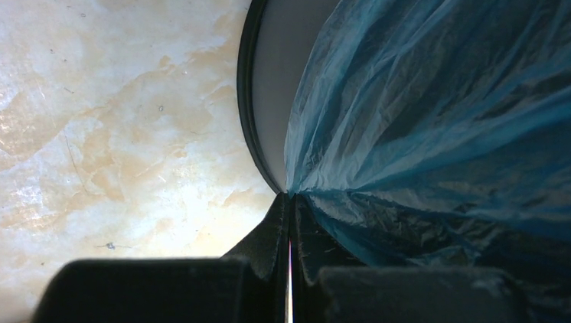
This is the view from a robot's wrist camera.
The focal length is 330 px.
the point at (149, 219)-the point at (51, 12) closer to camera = The point at (51, 12)
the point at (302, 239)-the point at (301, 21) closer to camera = The point at (302, 239)
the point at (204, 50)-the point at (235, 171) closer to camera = The point at (204, 50)
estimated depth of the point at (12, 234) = 185 mm
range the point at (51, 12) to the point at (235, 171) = 126 mm
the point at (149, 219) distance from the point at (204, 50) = 108 mm
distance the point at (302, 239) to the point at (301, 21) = 153 mm
